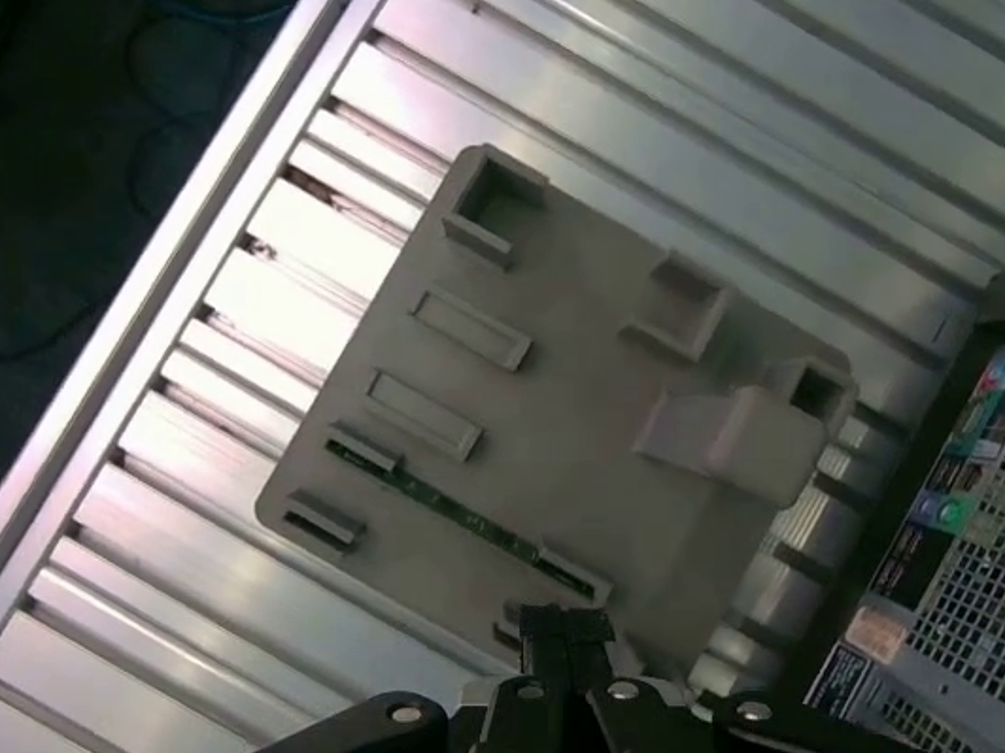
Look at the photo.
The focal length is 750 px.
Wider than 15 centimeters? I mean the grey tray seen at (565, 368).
Yes
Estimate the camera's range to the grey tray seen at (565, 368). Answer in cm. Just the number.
35.4
